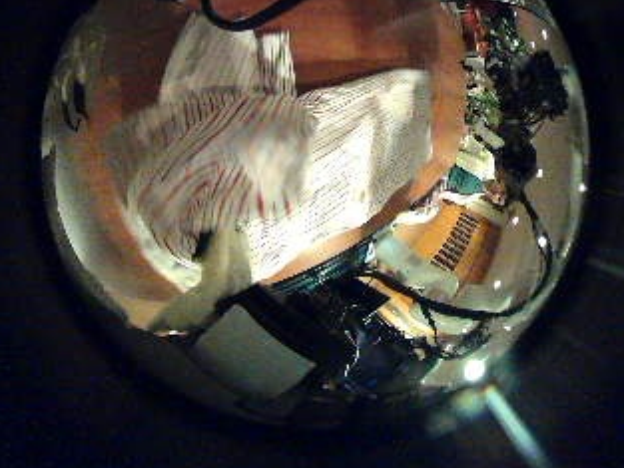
**For this image, determine the depth of the surface at 329,259. Use cm.**
44.4 cm

**For this image, determine the depth of the surface at 306,102. Use cm.**
8.6 cm

**For this image, determine the depth of the surface at 441,160. Use cm.**
36.7 cm

**For this image, determine the depth of the surface at 345,114. Use cm.**
10.3 cm

**For this image, determine the depth of the surface at 417,84. Use cm.**
11.7 cm

**For this image, determine the depth of the surface at 399,154. Use cm.**
19.3 cm

**How far is the surface at 397,164 from me, looking through this camera? Use cm.**
20.4 cm

